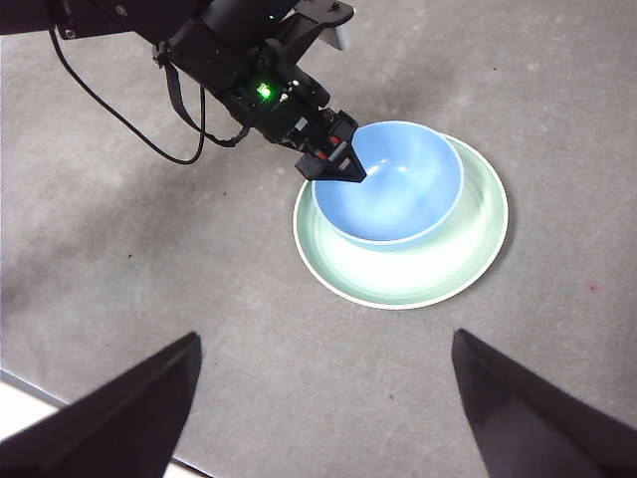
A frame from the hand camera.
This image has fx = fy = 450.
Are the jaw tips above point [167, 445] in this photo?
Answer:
Yes
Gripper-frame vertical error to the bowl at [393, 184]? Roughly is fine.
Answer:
Down 46 mm
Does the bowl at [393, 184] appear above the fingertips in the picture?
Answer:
Yes
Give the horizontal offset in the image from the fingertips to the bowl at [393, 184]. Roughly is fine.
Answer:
Right 70 mm
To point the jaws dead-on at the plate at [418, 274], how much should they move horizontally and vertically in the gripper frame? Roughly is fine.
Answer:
Right 85 mm, down 110 mm
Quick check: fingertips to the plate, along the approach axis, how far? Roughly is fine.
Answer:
271 mm
